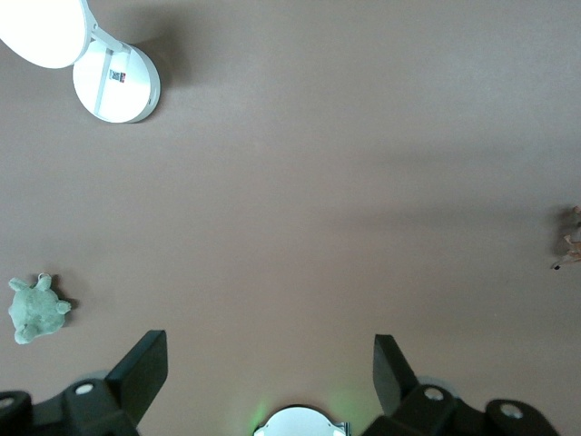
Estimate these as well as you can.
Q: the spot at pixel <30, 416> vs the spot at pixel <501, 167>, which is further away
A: The farther one is the spot at pixel <501, 167>.
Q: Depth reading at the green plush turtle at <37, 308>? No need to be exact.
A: About 63 cm.
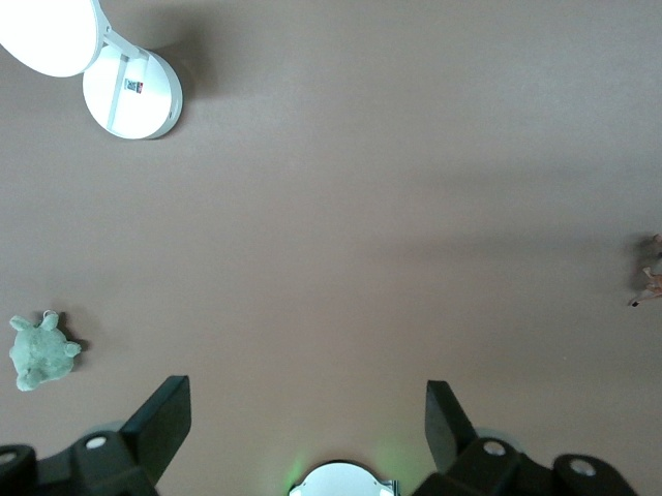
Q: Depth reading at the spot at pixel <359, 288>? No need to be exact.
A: About 62 cm.
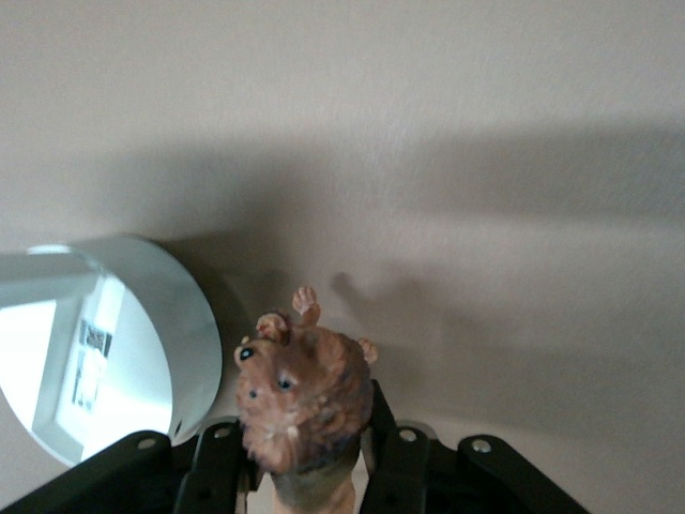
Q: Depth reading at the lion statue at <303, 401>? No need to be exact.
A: About 10 cm.
